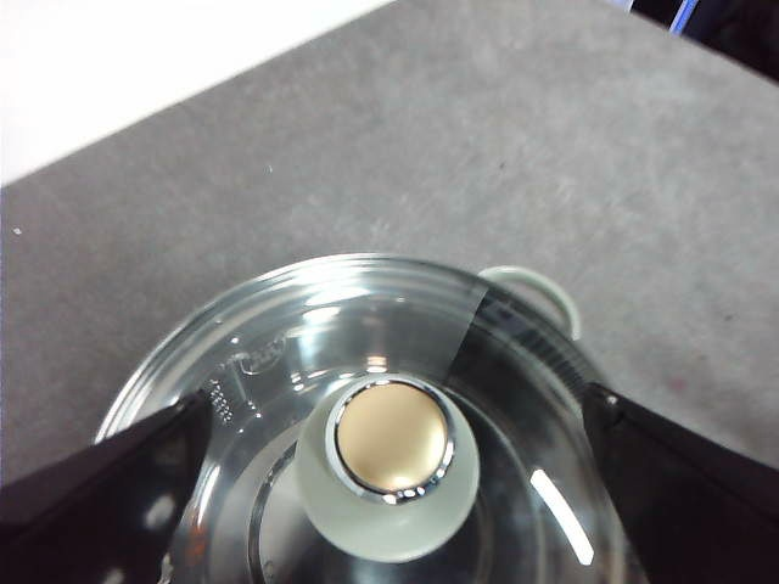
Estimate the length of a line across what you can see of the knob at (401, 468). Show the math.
Physical size ≈ 7.2 cm
Opposite edges: (295, 468), (477, 468)
Size in pixels = 477 - 295 = 182 px
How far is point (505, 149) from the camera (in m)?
0.57
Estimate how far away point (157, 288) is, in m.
0.45
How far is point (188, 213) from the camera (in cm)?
49.1
